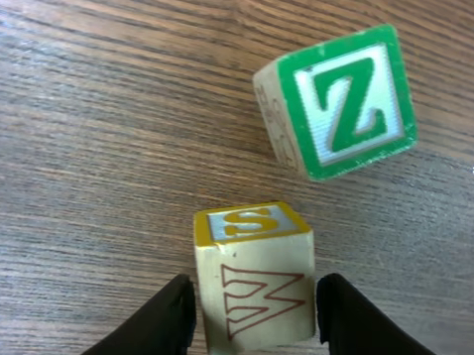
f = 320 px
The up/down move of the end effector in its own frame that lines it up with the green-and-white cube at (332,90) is 58 mm up.
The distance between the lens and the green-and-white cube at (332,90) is 74 mm.
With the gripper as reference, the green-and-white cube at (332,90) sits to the right.
